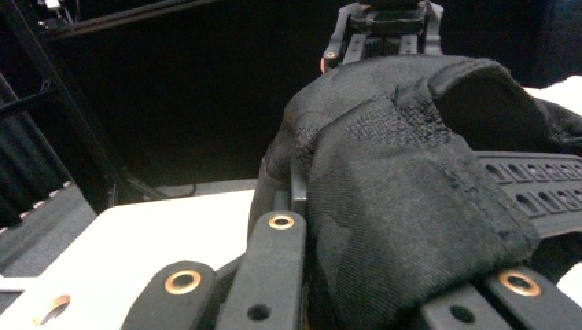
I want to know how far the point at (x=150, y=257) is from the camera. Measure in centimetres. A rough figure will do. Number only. 49
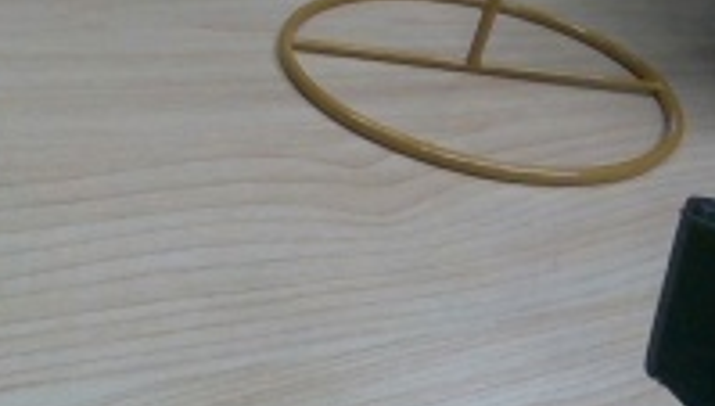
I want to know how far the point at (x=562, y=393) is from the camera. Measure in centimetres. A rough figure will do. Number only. 20
